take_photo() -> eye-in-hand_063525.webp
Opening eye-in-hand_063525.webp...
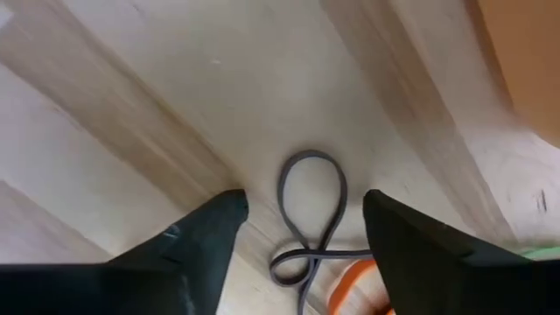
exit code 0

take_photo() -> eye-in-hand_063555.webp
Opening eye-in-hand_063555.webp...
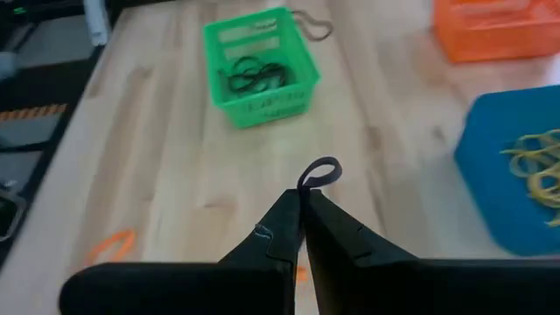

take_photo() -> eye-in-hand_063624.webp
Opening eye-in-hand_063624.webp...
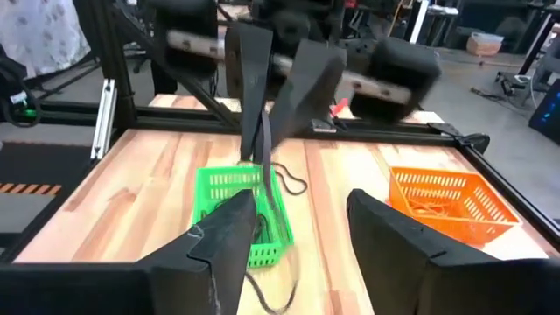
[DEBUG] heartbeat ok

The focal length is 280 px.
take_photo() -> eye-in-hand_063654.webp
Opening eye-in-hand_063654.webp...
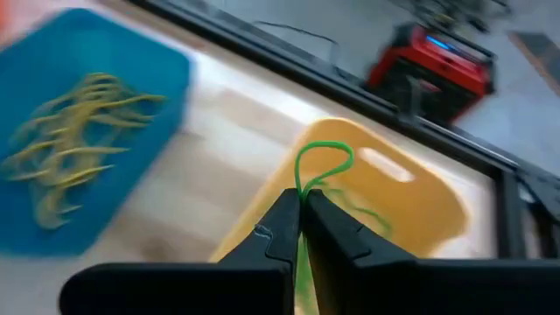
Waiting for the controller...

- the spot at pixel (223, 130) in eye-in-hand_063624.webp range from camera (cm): 60.8
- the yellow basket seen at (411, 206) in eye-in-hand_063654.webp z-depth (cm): 24.7
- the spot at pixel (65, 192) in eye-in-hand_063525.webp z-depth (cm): 9.1
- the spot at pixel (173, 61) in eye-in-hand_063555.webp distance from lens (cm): 42.3
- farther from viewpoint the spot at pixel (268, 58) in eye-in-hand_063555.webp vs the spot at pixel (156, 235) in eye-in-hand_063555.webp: spot at pixel (268, 58) in eye-in-hand_063555.webp
